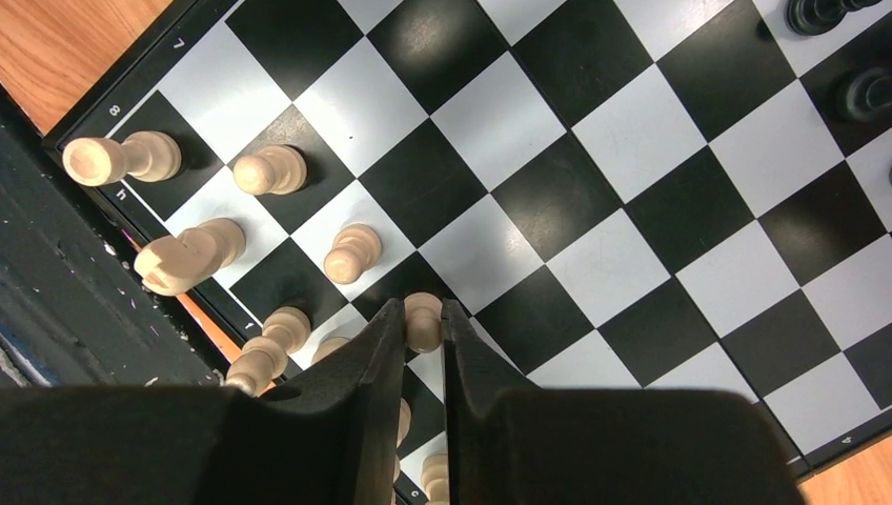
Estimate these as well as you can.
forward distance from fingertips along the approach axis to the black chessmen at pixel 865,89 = 4.1 centimeters
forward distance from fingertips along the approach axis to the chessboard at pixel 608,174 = 3.3 centimeters
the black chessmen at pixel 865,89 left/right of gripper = right
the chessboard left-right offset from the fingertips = right by 6.0 centimeters
